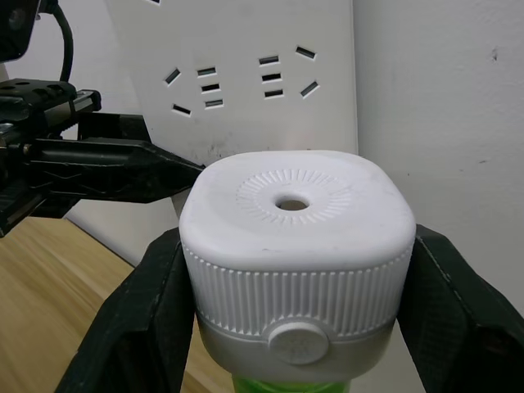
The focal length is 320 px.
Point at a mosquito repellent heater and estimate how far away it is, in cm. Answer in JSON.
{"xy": [295, 246], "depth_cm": 6.4}
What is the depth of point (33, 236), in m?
0.501
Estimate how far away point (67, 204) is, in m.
0.135
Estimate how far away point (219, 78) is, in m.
0.117
